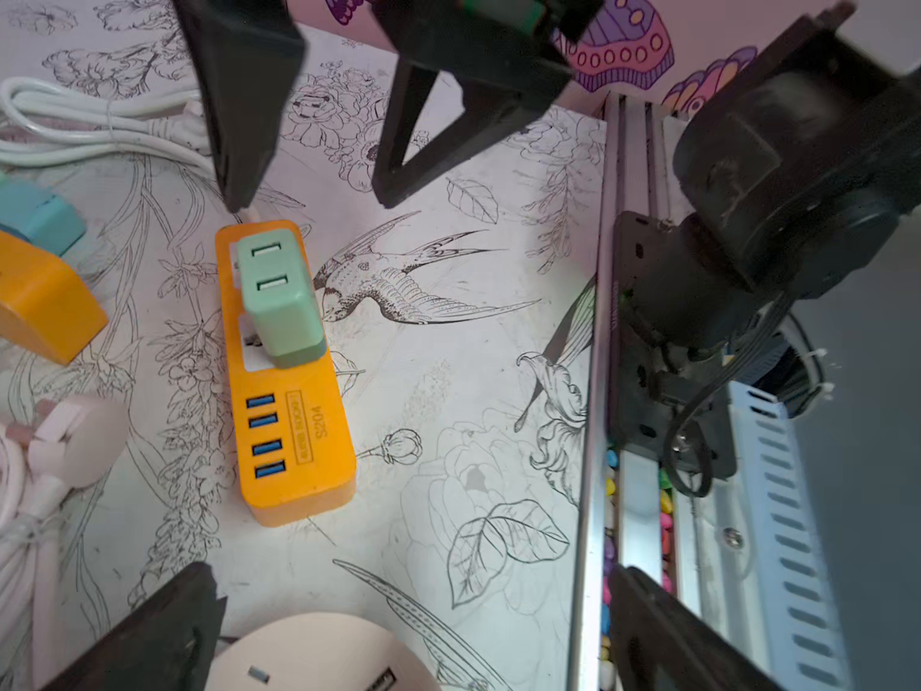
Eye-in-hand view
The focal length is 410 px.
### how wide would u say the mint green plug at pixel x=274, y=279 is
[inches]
1.1 inches

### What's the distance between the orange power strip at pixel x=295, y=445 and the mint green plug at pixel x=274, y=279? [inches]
2.7 inches

